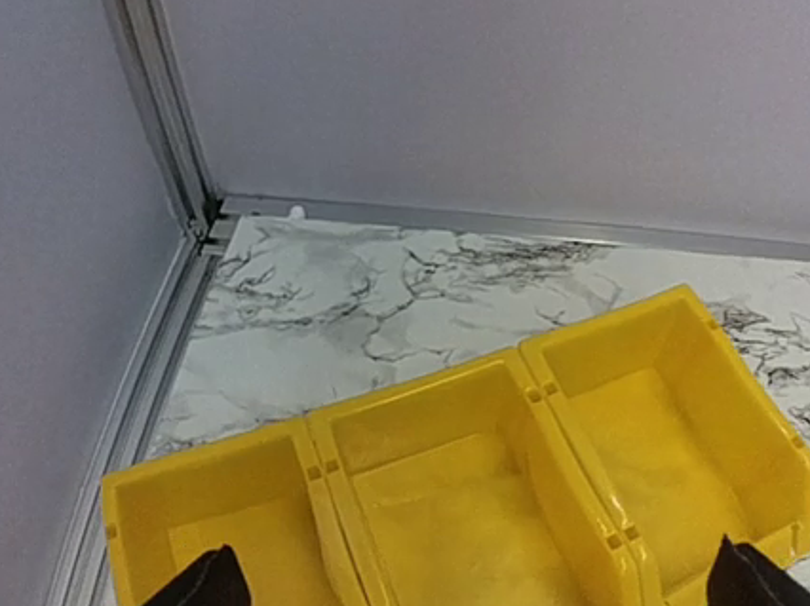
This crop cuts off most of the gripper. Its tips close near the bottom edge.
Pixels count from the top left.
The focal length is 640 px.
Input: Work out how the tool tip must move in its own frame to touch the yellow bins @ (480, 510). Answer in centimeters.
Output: 0.3 right; 20.3 down; 20.6 forward
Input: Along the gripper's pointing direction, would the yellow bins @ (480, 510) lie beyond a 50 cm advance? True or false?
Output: false
